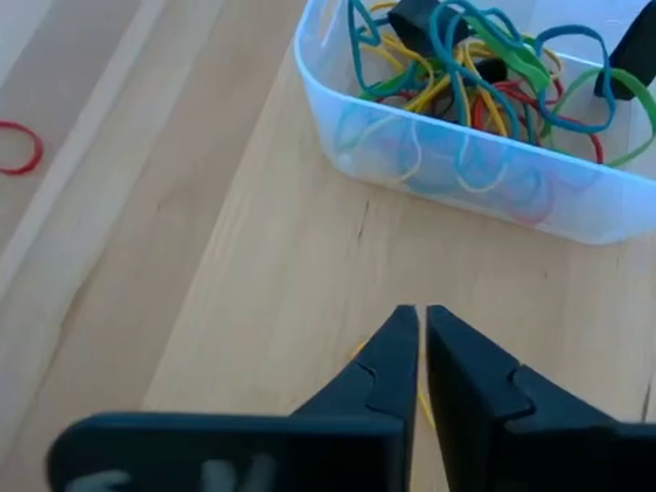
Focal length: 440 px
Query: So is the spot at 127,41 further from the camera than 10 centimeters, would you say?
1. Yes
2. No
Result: 1
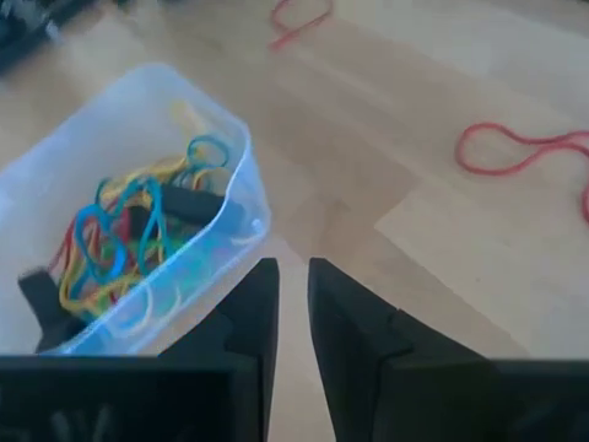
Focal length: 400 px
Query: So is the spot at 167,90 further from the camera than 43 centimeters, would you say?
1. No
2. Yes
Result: 1
